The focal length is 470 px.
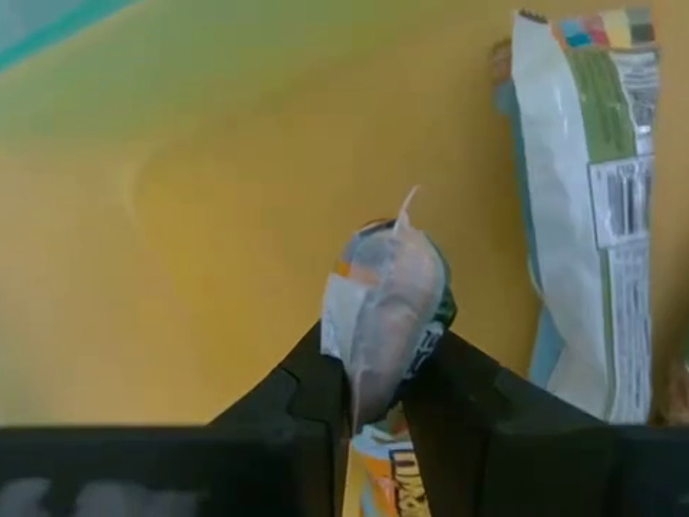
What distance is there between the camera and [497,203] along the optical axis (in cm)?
13.7

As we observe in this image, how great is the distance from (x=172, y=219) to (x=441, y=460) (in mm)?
107

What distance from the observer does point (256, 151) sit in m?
0.137

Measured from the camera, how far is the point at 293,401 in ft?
0.209

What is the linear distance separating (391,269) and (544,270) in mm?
59

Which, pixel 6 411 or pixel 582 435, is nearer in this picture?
pixel 582 435

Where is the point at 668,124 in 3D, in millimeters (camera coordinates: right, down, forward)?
(89, -37, 130)

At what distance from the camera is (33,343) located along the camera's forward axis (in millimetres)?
157

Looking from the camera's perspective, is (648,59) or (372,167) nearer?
(648,59)

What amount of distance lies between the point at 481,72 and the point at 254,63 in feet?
0.211

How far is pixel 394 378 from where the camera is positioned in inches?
3.15

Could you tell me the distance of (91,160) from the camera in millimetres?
142

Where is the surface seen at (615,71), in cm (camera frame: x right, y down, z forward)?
(6.1, -4.3, 10.6)

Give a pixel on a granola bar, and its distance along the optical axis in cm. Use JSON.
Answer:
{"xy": [381, 319], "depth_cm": 7.7}

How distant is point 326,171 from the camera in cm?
13.7

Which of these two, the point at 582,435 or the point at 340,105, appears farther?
the point at 340,105

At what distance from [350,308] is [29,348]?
0.139 meters

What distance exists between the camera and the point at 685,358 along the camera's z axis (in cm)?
13.4
